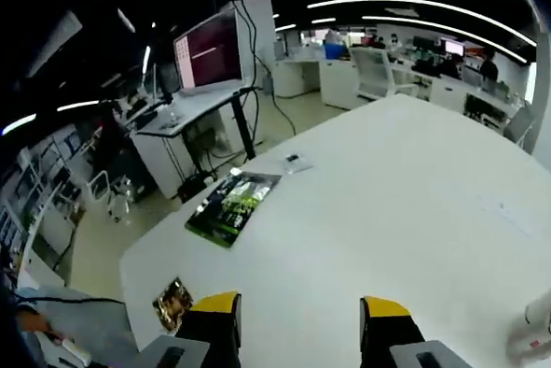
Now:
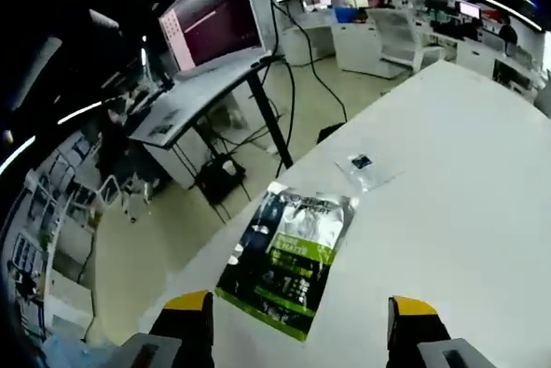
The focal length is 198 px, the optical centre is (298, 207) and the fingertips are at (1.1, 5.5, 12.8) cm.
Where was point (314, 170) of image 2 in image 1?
[263, 163]
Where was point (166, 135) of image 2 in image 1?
[173, 129]
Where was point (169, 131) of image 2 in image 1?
[173, 127]
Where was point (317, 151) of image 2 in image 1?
[268, 154]
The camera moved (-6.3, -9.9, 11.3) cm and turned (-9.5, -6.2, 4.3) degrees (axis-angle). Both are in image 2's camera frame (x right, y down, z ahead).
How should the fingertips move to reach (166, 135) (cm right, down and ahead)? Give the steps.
In image 1: (173, 129)
Lens distortion: too large to triangulate
Depth by eye ≈ 20.2 cm
Right of the camera ≈ -17.2 cm
Down from the camera ≈ -9.3 cm
Offset = (right, down, depth) - fingertips = (-17.2, -9.3, 20.2) - (1.1, 5.5, 12.8) = (-18.3, -14.8, 7.4) cm
Between the fingers? no
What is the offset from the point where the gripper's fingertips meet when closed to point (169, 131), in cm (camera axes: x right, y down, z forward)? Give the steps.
In image 1: (173, 127)
Lens distortion: too large to triangulate
Depth by eye ≈ 20.6 cm
Right of the camera ≈ -17.2 cm
Down from the camera ≈ -10.1 cm
Offset = (right, down, depth) - fingertips = (-17.2, -10.1, 20.6) - (1.1, 5.5, 12.8) = (-18.3, -15.6, 7.8) cm
Between the fingers? no
